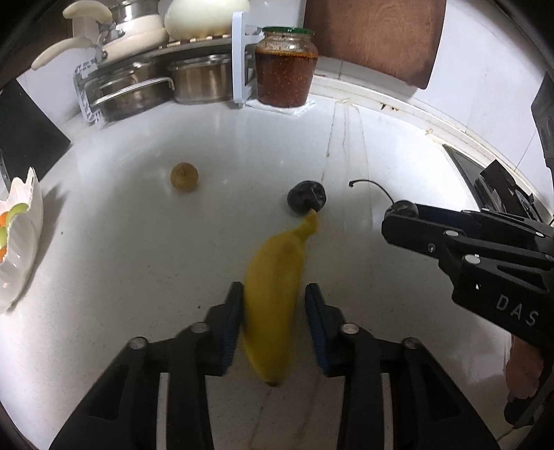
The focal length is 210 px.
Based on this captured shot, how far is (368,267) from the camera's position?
0.471 ft

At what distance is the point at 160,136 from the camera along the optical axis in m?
0.247

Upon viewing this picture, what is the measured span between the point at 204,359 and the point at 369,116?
0.443m

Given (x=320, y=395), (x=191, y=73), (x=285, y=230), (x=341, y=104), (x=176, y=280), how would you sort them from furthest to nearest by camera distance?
(x=341, y=104) > (x=191, y=73) > (x=285, y=230) > (x=176, y=280) > (x=320, y=395)

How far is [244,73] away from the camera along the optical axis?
25.3 centimetres

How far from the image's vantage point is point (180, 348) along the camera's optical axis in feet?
0.208

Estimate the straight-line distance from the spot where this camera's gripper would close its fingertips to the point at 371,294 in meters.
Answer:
0.066

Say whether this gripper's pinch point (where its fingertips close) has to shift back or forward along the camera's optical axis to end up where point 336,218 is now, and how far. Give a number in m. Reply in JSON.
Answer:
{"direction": "forward", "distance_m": 0.039}

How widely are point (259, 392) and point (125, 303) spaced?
0.104 meters

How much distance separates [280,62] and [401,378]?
1.176ft

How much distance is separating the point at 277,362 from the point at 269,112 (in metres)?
0.330

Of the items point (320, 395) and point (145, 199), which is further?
point (145, 199)

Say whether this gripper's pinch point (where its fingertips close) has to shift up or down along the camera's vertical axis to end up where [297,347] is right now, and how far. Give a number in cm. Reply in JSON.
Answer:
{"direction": "down", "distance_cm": 3.0}

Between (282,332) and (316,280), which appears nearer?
(282,332)

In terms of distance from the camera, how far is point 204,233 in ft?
0.501

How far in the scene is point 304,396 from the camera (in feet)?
0.301

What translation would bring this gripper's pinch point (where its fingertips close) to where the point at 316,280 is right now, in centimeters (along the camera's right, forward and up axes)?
(2.8, 0.5, 0.5)

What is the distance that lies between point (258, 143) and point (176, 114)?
18.8 cm

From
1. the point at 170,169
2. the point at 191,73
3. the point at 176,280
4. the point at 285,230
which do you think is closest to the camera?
the point at 176,280

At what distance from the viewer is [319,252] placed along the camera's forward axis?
0.489ft

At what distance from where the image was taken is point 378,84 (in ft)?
1.084

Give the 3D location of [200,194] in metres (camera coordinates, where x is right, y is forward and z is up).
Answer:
(-0.065, 0.177, 0.036)

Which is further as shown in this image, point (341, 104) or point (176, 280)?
point (341, 104)

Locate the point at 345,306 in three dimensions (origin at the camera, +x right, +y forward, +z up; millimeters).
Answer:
(45, 126, -46)

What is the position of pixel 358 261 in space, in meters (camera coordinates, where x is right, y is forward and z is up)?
(0.061, 0.146, -0.019)

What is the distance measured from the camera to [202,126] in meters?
0.261

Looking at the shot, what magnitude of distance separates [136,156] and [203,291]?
0.689ft
